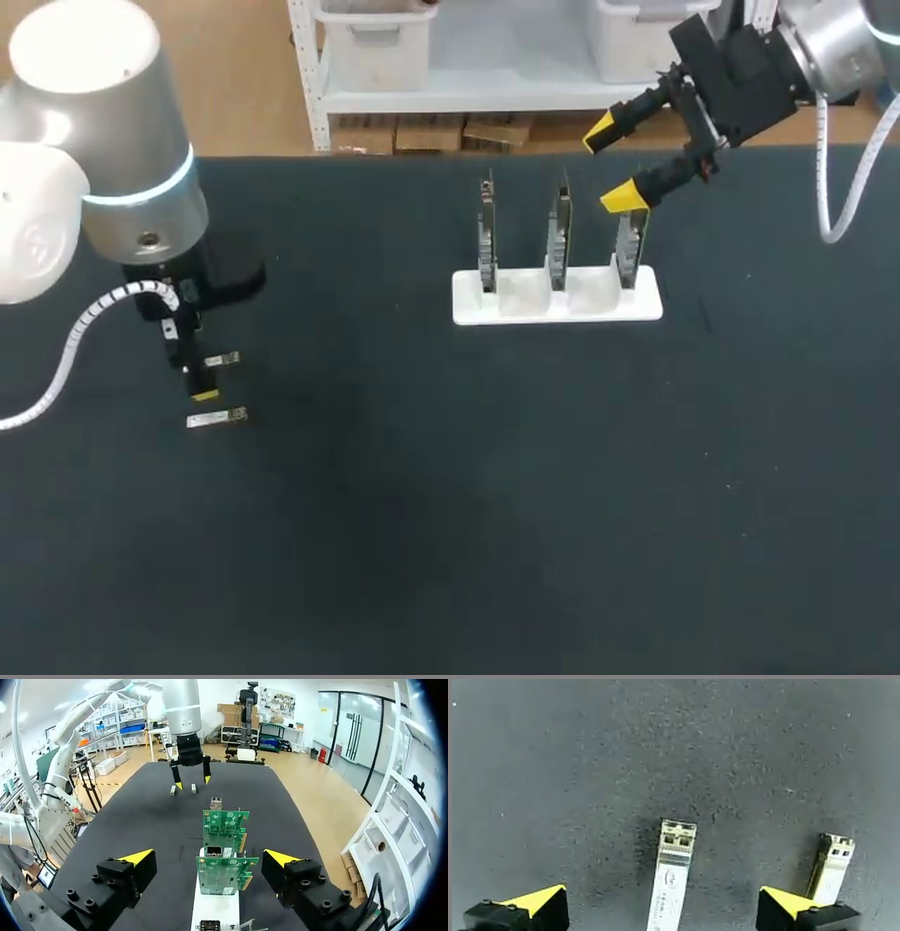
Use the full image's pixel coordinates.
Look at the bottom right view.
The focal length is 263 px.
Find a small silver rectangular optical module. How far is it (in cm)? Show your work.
Location: (672, 880)
Opposite edges: (654, 878), (686, 883)
Size in the image = √((686 - 654)² + (883 - 878)²) = 32 px
Actual size ≈ 1.4 cm
Distance from the camera = focal length · actual size / size in the image = 263 · 1.4 / 32 = 11.5 cm
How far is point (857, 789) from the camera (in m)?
0.105
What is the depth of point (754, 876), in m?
0.111
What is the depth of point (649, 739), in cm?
11.5
